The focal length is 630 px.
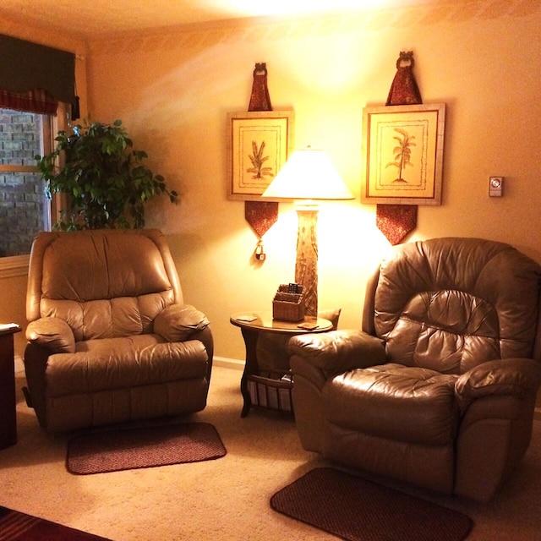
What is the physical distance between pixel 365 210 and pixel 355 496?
69.2 inches

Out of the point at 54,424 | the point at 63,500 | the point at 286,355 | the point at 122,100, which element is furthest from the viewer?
the point at 122,100

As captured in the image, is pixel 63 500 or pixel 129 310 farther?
pixel 129 310

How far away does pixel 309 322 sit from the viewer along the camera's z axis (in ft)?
11.3

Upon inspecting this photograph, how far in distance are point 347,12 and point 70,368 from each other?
2.51 m

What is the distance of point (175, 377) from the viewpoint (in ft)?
10.5

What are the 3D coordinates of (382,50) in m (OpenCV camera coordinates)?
(0.64, -1.26, 3.62)

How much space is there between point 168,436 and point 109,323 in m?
0.76

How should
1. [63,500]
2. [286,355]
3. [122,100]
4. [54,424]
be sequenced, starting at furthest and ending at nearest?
[122,100]
[286,355]
[54,424]
[63,500]

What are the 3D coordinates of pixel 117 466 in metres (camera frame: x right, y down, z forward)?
(-0.69, 0.89, 2.87)

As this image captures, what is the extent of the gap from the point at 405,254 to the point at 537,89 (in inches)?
42.5

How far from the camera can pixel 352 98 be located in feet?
12.3

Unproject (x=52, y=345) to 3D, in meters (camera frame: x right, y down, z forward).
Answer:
(-1.06, 0.36, 3.08)

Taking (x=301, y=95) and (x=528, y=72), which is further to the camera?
(x=301, y=95)

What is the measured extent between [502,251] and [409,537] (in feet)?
4.83

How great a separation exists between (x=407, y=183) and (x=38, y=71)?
252 centimetres

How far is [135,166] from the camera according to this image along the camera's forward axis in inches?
176

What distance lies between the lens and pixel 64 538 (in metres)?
2.30

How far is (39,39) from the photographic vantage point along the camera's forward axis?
425 centimetres

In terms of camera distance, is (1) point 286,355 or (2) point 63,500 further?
(1) point 286,355

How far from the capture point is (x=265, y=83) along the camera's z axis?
3982 mm

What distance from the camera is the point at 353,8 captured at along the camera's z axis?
363cm

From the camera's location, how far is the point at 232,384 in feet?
13.2
